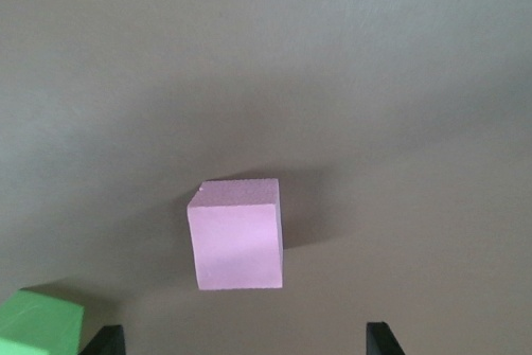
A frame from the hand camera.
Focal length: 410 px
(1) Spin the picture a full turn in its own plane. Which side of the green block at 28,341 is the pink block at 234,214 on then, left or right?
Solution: right
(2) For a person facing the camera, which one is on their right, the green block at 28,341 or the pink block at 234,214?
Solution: the green block
